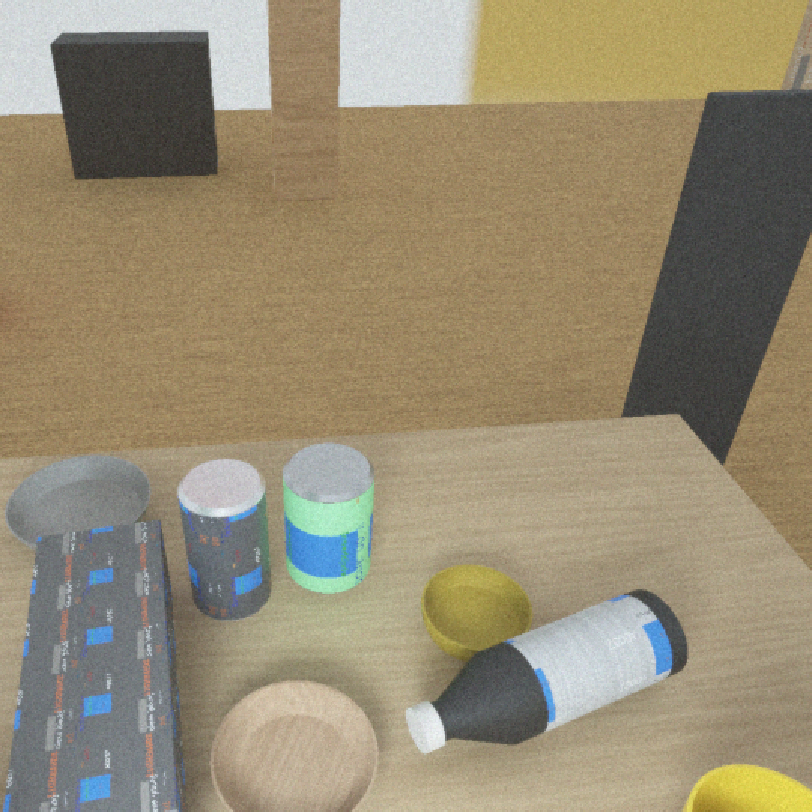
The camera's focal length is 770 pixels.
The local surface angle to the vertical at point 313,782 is 90 degrees.
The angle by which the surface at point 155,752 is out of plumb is 90 degrees.
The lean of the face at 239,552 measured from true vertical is 0 degrees.
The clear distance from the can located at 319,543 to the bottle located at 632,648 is 0.13 m.
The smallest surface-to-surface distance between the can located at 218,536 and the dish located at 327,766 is 0.08 m.
